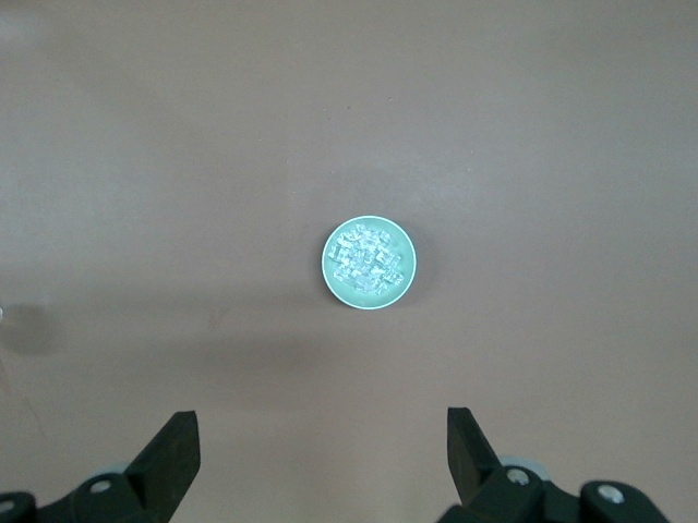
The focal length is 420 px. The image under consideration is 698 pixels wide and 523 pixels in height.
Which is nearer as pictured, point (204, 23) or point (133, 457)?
point (204, 23)

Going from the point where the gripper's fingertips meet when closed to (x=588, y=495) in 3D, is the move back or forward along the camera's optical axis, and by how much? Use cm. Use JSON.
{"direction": "back", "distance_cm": 6.8}

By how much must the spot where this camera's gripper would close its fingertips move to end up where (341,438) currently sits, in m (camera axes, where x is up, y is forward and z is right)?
(-0.225, 0.519, -0.005)

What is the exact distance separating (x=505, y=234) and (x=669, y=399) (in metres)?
0.380

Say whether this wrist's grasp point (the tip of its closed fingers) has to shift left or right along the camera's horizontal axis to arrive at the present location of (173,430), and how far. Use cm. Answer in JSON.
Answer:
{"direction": "left", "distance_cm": 4.5}

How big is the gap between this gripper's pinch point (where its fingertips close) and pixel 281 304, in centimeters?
50.8

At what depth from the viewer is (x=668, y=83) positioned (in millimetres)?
626

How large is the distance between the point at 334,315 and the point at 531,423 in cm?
36.5

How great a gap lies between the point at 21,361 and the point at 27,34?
19.90 inches

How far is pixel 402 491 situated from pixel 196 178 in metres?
0.603

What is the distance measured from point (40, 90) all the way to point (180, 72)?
216 millimetres

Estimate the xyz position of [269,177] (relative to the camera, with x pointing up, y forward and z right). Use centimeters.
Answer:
(13.2, 64.4, -12.4)

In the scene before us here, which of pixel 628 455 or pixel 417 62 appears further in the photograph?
pixel 628 455

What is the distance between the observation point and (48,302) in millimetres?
665

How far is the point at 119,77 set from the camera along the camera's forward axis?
63.2 cm

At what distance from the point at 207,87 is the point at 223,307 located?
1.105 feet

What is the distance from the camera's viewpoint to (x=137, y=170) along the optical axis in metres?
0.645

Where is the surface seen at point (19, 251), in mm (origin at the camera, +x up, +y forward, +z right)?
(19, 657, -523)

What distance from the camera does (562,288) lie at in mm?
657

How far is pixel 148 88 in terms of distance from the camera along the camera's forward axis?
63.3 cm

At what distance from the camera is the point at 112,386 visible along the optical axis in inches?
26.63

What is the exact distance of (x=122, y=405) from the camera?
0.679 metres

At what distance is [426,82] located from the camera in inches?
24.81

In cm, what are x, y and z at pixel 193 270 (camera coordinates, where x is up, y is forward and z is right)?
(-1.2, 65.8, -24.7)

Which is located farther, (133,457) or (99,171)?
(133,457)
